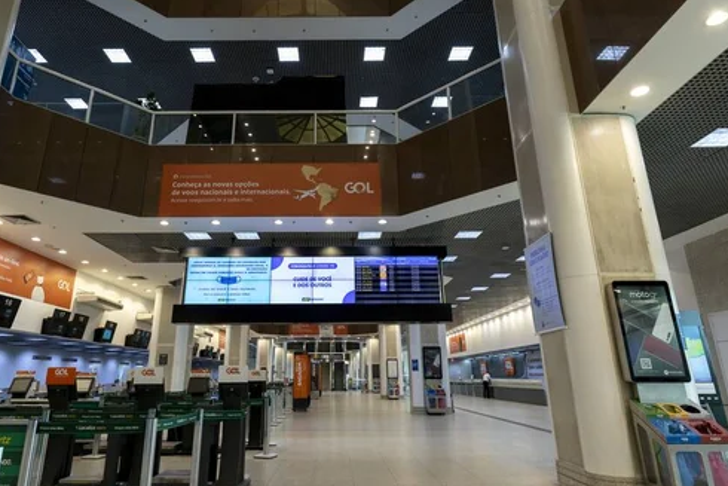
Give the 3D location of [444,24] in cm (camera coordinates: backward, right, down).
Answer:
(-994, 173, -472)

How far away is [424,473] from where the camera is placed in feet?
19.8

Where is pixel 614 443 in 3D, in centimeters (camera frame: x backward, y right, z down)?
(-469, 238, 191)

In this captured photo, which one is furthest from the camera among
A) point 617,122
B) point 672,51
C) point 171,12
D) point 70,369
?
point 171,12

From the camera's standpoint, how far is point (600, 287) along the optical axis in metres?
5.00

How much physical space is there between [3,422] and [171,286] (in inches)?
525

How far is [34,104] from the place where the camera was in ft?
24.3

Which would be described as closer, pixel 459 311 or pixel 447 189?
pixel 447 189

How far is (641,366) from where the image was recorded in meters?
4.74

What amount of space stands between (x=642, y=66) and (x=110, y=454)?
7.12m

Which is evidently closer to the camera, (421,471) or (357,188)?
(421,471)

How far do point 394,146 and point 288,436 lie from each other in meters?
6.33

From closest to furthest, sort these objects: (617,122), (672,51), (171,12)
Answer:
(672,51) → (617,122) → (171,12)

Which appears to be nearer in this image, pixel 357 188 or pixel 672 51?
pixel 672 51

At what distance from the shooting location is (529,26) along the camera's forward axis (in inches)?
230

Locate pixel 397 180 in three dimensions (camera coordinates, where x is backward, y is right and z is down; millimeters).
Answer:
(-8666, 610, -1176)

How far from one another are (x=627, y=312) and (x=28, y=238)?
37.9 ft

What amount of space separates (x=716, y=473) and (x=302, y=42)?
9997 mm

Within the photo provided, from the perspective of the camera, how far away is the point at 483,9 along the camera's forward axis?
954 cm

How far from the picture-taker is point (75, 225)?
8.94 meters

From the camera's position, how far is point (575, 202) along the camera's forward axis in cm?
517

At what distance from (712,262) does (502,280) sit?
6.12 m

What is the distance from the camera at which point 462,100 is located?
8229 mm
